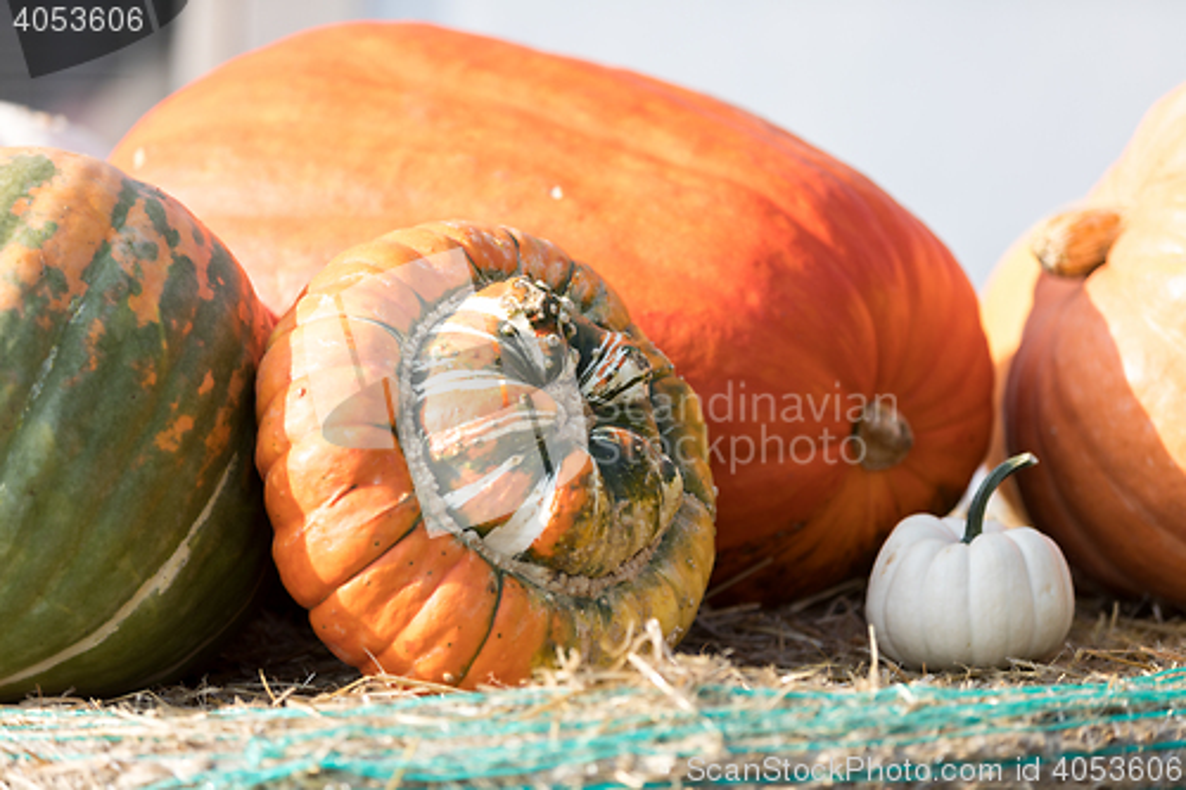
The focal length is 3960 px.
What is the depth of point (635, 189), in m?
1.696
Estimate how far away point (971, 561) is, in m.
1.572
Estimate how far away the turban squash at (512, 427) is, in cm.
150.4
